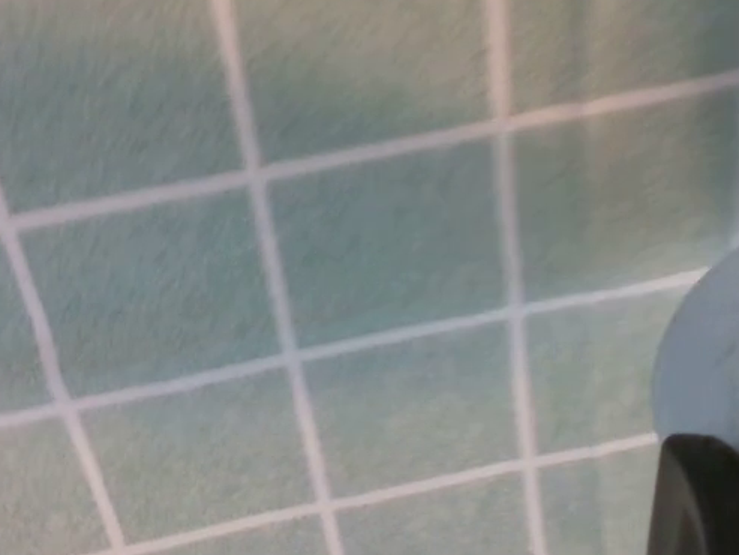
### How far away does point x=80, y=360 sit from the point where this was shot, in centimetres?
21.9 cm

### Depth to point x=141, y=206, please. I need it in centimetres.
20.6 cm

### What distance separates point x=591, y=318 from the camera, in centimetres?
22.0 cm

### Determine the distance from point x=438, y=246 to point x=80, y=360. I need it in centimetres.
8.9 cm

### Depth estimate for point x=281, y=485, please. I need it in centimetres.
23.4 cm

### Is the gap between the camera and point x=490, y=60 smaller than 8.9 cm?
no

